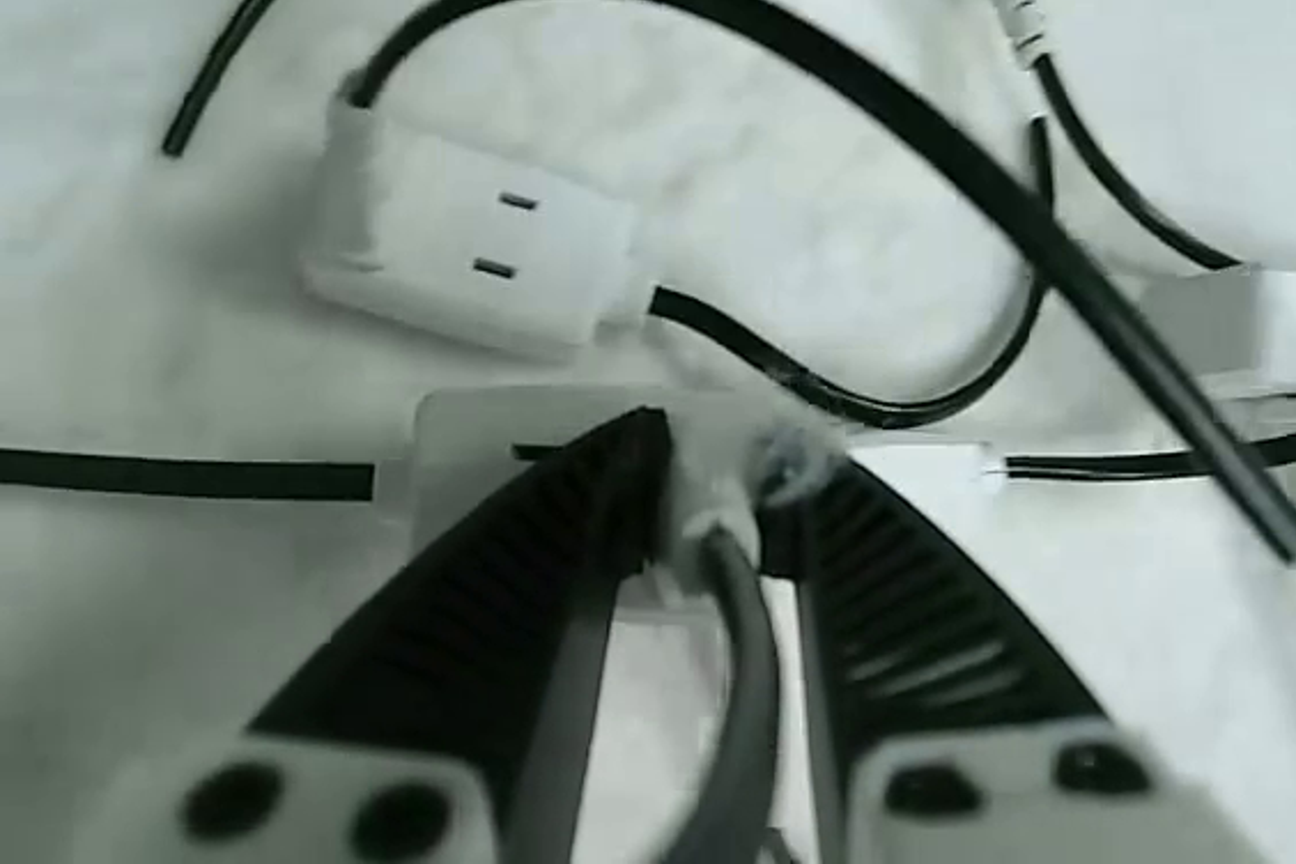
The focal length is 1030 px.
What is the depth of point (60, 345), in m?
0.166
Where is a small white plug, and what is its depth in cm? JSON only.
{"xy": [743, 474], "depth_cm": 12.4}
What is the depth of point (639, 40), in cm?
20.2
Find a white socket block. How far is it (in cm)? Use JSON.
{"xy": [474, 446], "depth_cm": 14.5}
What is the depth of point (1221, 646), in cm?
19.1
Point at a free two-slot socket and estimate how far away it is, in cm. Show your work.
Position in the image: (497, 240)
Edges: (320, 195), (623, 296)
Apparent size = √((623 − 320)² + (296 − 195)²) = 319 px
Actual size ≈ 4.9 cm
Depth = focal length × actual size / apparent size = 1030 × 4.9 / 319 = 15.8 cm
